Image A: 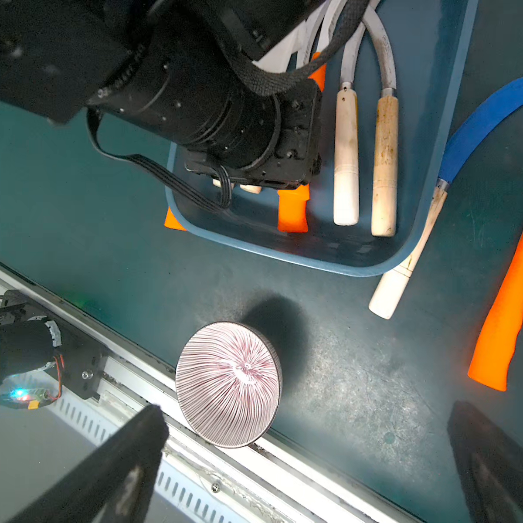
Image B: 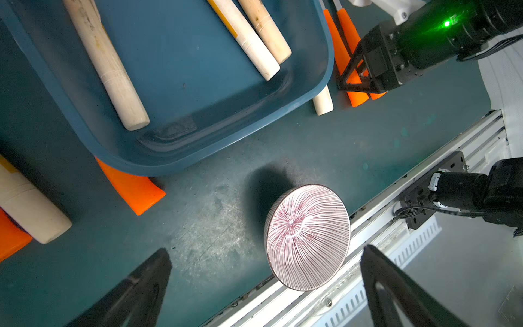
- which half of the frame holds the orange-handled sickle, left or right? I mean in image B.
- Right
